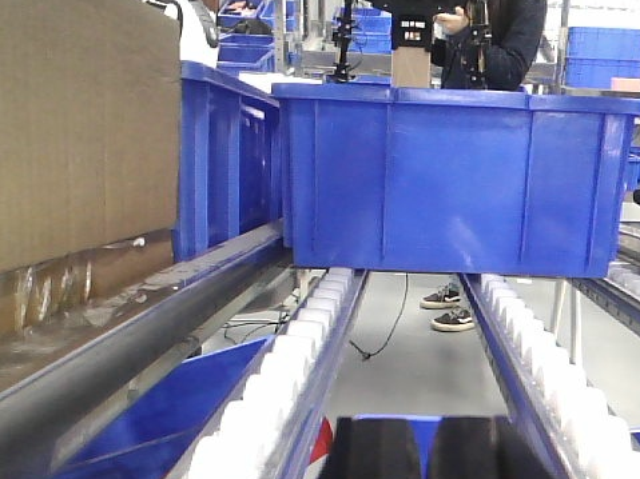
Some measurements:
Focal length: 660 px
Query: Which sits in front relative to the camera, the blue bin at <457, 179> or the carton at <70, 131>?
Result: That's the carton.
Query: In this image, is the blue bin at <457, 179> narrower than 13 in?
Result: Yes
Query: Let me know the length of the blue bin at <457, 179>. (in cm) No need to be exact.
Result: I'd put the blue bin at <457, 179> at 33 cm.
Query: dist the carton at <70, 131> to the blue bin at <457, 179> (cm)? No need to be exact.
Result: Straight line: 36 cm.
